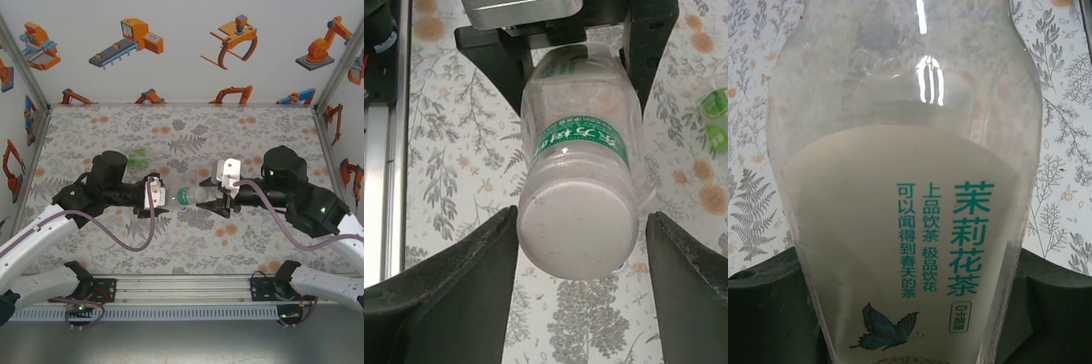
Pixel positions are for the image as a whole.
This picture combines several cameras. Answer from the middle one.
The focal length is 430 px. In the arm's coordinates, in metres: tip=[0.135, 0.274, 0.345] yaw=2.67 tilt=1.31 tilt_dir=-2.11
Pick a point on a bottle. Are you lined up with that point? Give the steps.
Bottle: pixel (576, 140)
Spot straight below the gripper: (581, 219)
Gap right in the image ≈ -0.003 m
Gap up in the image ≈ 0.029 m
Image right, in the arm's axes = (cos(yaw), sin(yaw)) = (cos(2.67), sin(2.67)) = (-0.891, 0.454)
Image up, in the arm's axes = (-sin(yaw), cos(yaw)) = (-0.454, -0.891)
Move = gap right × image right + gap up × image up = -0.003 × (-0.891, 0.454) + 0.029 × (-0.454, -0.891) = (-0.010, -0.027) m
Goal = tip + move = (0.135, 0.274) + (-0.010, -0.027) = (0.125, 0.247) m
Distance to move = √((-0.010)² + (-0.027)²) = 0.029 m
Lined up (within 0.02 m)? 0.029 ≥ 0.02, so no
